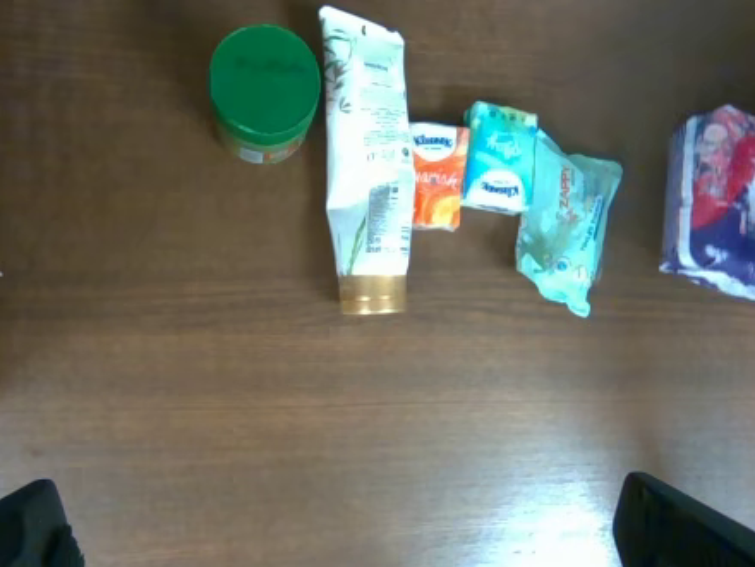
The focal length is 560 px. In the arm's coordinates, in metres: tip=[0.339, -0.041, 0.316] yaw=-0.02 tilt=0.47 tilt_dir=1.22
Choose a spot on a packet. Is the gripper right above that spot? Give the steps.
Packet: pixel (561, 225)
Spot straight below the gripper: (272, 351)
Error right in the image ≈ 0.210 m
Error up in the image ≈ 0.095 m
Image right, in the arm's axes = (cos(yaw), sin(yaw)) = (cos(-0.02), sin(-0.02)) = (1.000, -0.020)
Image up, in the arm's axes = (-sin(yaw), cos(yaw)) = (0.020, 1.000)
Move = error right × image right + error up × image up = 0.210 × (1.000, -0.020) + 0.095 × (0.020, 1.000) = (0.212, 0.091) m
New position = tip + move = (0.339, -0.041) + (0.212, 0.091) = (0.551, 0.050) m
Length of the move = √(0.212² + 0.091²) = 0.231 m
Lined up (within 0.02 m)? 0.231 ≥ 0.02, so no
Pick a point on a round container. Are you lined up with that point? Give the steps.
Round container: pixel (265, 71)
Spot straight below the gripper: (272, 351)
Error right in the image ≈ -0.009 m
Error up in the image ≈ 0.172 m
Image right, in the arm's axes = (cos(yaw), sin(yaw)) = (cos(-0.02), sin(-0.02)) = (1.000, -0.020)
Image up, in the arm's axes = (-sin(yaw), cos(yaw)) = (0.020, 1.000)
Move = error right × image right + error up × image up = -0.009 × (1.000, -0.020) + 0.172 × (0.020, 1.000) = (-0.006, 0.172) m
New position = tip + move = (0.339, -0.041) + (-0.006, 0.172) = (0.333, 0.131) m
Length of the move = √((-0.006)² + 0.172²) = 0.172 m
Lined up (within 0.02 m)? 0.172 ≥ 0.02, so no
